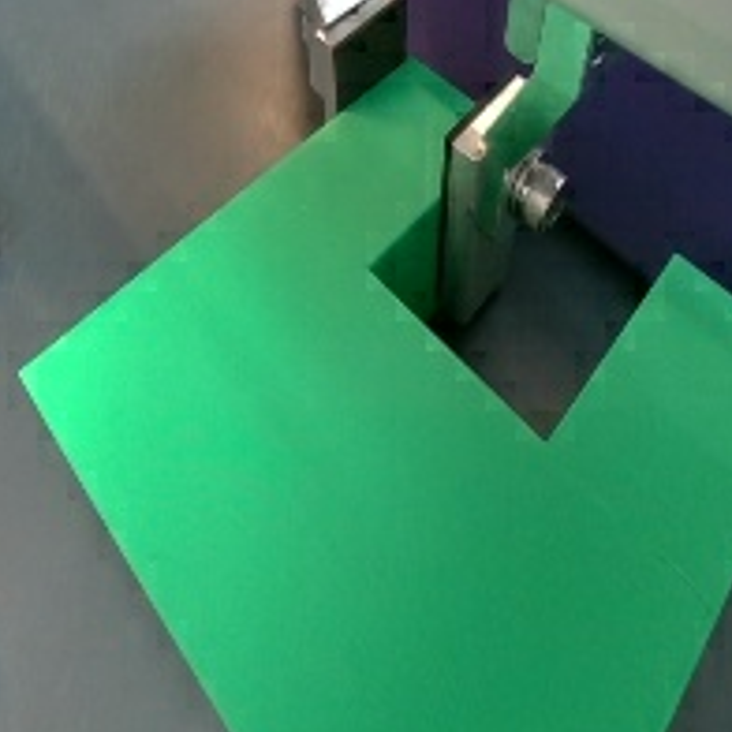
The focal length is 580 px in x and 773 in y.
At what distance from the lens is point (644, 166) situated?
5.19 inches

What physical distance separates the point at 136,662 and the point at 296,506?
46 millimetres

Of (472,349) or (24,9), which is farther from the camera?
(24,9)

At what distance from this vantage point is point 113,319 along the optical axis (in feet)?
0.349

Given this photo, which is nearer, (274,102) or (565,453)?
(565,453)

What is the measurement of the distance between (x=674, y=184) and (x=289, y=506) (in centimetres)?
10.1

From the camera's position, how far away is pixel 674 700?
0.255 feet

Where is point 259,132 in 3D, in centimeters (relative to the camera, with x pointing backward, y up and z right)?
(-17.7, 5.3, -3.2)

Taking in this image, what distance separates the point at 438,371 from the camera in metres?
0.100

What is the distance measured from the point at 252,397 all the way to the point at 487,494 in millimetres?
40

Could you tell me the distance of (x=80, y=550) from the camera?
0.120m

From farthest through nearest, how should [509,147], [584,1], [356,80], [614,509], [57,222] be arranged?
[57,222] > [356,80] > [509,147] > [614,509] > [584,1]

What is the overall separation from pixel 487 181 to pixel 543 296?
4.6 centimetres

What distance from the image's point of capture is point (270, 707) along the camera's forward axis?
0.258ft

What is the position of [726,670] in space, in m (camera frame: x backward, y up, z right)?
(-0.109, -0.044, 0.069)

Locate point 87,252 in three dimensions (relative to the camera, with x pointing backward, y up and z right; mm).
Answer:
(-155, 23, -73)

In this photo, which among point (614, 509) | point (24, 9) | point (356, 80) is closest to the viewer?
point (614, 509)

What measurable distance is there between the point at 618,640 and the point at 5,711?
0.344ft

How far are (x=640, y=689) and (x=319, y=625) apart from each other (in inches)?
1.75

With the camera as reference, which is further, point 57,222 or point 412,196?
point 57,222

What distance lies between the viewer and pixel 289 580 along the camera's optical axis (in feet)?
0.281

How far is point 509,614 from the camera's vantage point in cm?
8.3

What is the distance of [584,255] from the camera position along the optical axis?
0.156 metres
